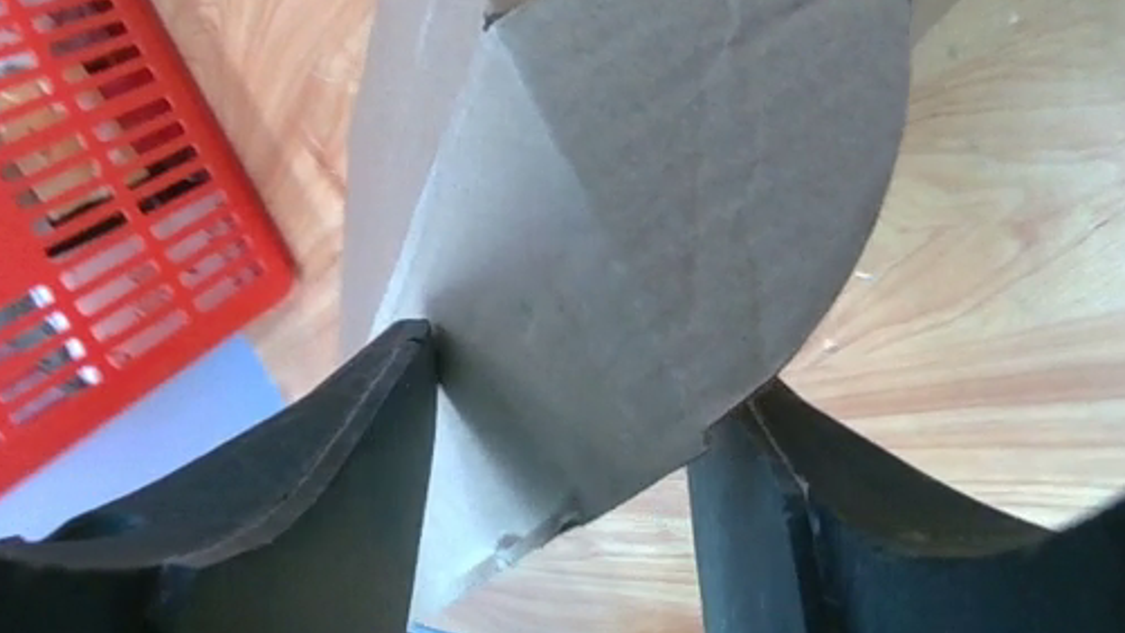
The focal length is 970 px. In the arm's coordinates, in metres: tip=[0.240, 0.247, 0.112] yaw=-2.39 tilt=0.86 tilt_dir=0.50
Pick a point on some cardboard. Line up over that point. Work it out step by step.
Cardboard: pixel (629, 115)
Going straight down, the gripper lands at: (894, 115)
Error right in the picture ≈ 0.025 m, ignoring height (the point only appears left of the landing spot because of the viewpoint)
Error up in the picture ≈ 0.056 m
Picture right, in the arm's axes = (cos(yaw), sin(yaw)) = (cos(-2.39), sin(-2.39)) = (-0.731, -0.683)
Picture up, in the arm's axes = (-sin(yaw), cos(yaw)) = (0.683, -0.731)
Move = error right × picture right + error up × picture up = 0.025 × (-0.731, -0.683) + 0.056 × (0.683, -0.731) = (0.020, -0.058) m
New position = tip + move = (0.240, 0.247) + (0.020, -0.058) = (0.260, 0.189) m
Distance to move = √(0.020² + (-0.058)²) = 0.061 m
Lined up to begin with (within 0.02 m)? 0.061 ≥ 0.02, so no
